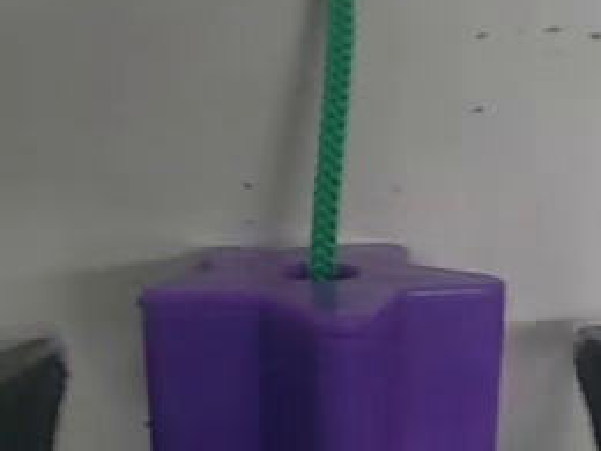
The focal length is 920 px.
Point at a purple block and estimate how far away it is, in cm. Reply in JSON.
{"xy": [324, 410], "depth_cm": 8.0}
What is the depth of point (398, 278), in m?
0.094
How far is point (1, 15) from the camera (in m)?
0.098
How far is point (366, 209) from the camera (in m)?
0.104
